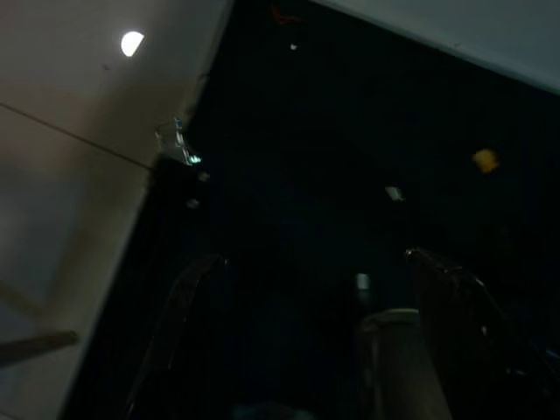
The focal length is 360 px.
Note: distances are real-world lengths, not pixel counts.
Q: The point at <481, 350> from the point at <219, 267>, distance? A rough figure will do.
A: 6 centimeters
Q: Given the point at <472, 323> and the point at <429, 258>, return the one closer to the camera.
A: Looks like the point at <472, 323>.
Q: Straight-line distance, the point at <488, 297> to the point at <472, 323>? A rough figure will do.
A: roughly 1 centimeter
